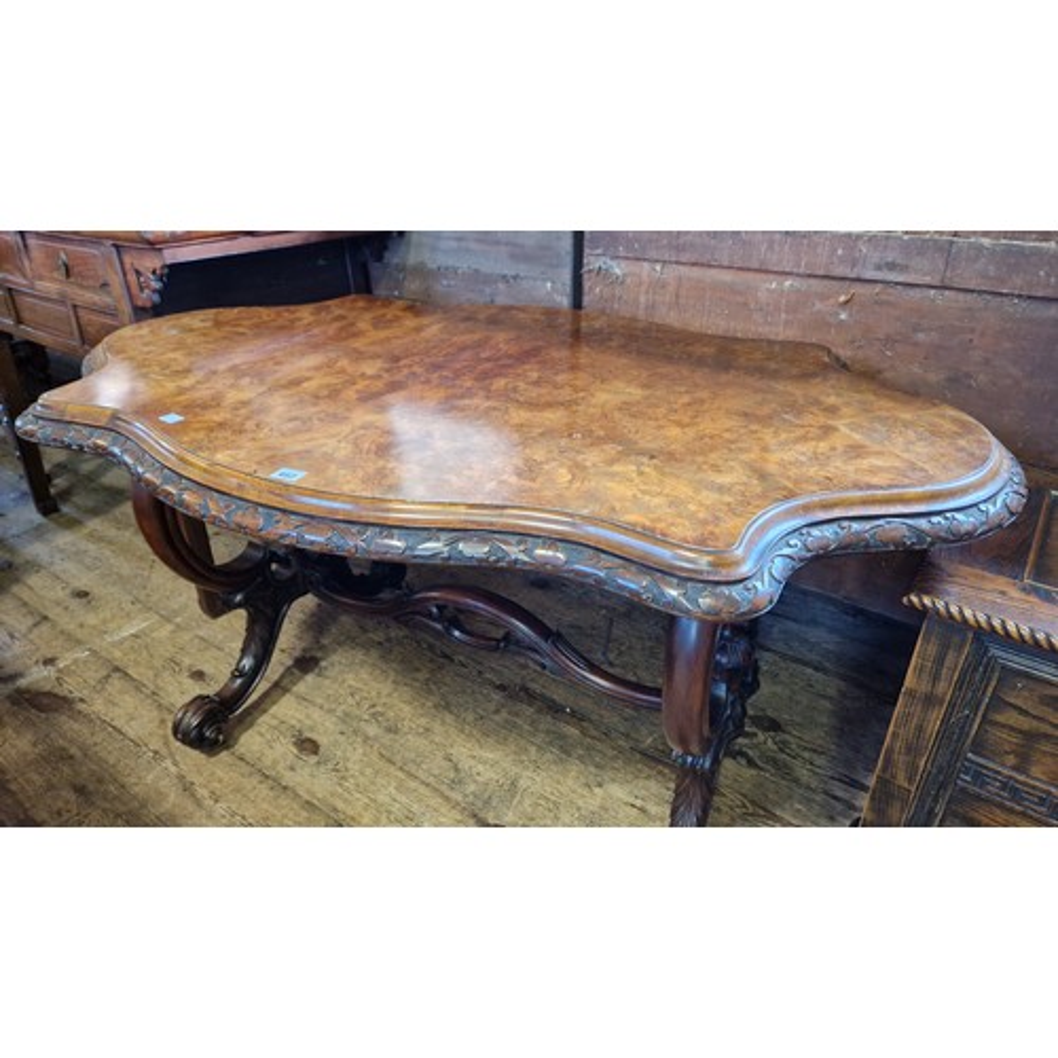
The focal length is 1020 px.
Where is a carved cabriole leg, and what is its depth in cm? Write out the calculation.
Position in the image: (221, 597)
Edges: (202, 523), (221, 743)
Apparent span = sqrt((221 - 202)^2 + (743 - 523)^2) = 221 px
True span ≈ 40.0 cm
Depth = focal length * true span / apparent span = 1020 * 40.0 / 221 = 184.6 cm
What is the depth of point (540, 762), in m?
1.792
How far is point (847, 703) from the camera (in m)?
1.916
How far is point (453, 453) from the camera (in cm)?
128.7
